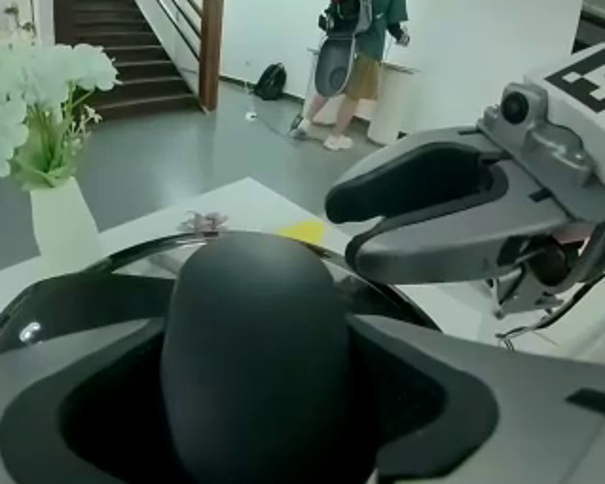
Q: Guess how far the spot at <435, 369> is from the lens.
A: 8.1 cm
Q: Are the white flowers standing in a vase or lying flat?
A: Standing in a vase
Q: does the spot at <112, 16> sit closer to the lens than the lid handle seen at <256, 361> does
A: no
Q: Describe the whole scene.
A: A gripper is closed around a large black knob-like part on a dark, shiny, round-rimmed object over a white table, and another grey and black gripper is on the right. White flowers in a pale vase stand on the left. In the background there is a staircase, a black bag on the grey floor and a person in a green top and tan shorts.
Q: Identify the one closer to the camera: the spot at <215, 336> or the spot at <397, 181>.
A: the spot at <215, 336>
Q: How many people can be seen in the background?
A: One
